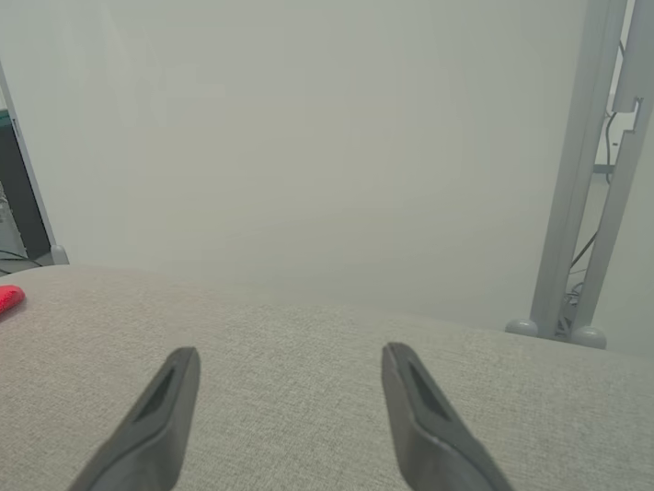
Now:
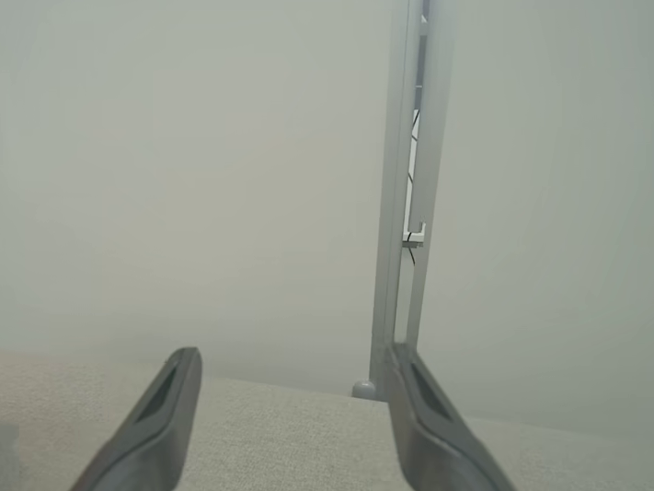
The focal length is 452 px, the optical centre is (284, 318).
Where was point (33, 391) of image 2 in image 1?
[129, 311]
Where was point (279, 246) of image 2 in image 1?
[421, 143]
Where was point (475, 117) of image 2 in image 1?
out of view
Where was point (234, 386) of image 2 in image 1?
[373, 312]
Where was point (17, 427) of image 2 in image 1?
[105, 351]
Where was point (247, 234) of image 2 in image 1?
[380, 129]
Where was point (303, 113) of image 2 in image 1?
out of view
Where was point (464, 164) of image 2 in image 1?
out of view
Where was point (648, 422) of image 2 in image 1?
out of view
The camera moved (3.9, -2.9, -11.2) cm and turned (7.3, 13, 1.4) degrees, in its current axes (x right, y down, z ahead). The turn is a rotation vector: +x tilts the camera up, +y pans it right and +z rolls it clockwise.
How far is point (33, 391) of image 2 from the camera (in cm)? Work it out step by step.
In image 1: (129, 311)
Lens distortion: small
Without the rotation = (129, 311) rotated by (-7.3, -13, -1.4) degrees = (1, 377)
Disparity in x = 1 - 33 = -32 px
Pixels from centre = 1 - 284 = -283 px
Depth = (focal length · move right - pixels from centre · move ahead) / disparity = (452 · 3.9 - (-283) · (-11.2)) / (-32) = (1762.8 - 3169.6) / (-32) = -1406.8 / (-32) = 44.0 cm
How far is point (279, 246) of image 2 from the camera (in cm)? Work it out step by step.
In image 1: (421, 143)
Lens distortion: small
Without the rotation = (421, 143) rotated by (-7.3, -13, -1.4) degrees = (308, 210)
Disparity in y = 210 - 246 = -36 px
Pixels from centre = 210 - 318 = -108 px
Depth = (focal length · move down - pixels from centre · move ahead) / disparity = (452 · (-2.9) - (-108) · (-11.2)) / (-36) = (-1310.8 - 1209.6) / (-36) = -2520.4 / (-36) = 70.0 cm
